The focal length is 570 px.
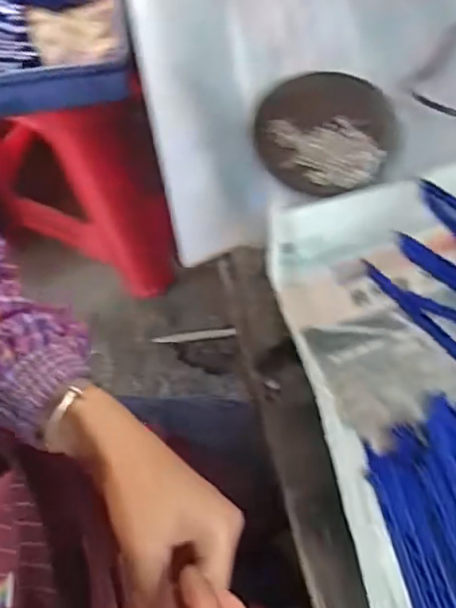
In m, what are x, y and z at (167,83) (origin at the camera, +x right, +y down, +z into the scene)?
(-0.053, -0.195, 0.503)

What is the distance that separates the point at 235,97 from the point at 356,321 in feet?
0.73

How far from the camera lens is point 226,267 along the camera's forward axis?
1.429ft

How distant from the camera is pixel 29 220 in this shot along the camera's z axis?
1008 millimetres

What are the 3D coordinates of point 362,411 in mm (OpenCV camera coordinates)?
(90, 72, 376)

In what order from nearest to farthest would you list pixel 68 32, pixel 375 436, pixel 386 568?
pixel 386 568 → pixel 375 436 → pixel 68 32

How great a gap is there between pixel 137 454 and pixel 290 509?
118 mm

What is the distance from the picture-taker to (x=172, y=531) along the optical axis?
0.31 meters

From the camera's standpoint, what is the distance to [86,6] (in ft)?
2.43

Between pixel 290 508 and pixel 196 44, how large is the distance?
40.5 centimetres

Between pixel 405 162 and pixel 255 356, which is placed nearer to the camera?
pixel 255 356

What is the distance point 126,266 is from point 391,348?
70.0 cm

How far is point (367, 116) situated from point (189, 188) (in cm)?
15.4

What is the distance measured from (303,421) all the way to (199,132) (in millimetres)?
256

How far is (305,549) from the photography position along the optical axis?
36.4 centimetres

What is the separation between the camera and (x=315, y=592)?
13.99 inches

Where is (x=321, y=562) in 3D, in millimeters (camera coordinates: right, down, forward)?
(60, 165, 359)

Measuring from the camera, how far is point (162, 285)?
1090 mm

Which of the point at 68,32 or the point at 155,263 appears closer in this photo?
the point at 68,32

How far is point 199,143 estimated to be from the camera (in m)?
0.47

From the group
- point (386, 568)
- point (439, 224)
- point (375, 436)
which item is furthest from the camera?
point (439, 224)

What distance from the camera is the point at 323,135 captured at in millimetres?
456

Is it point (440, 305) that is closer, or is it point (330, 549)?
point (330, 549)
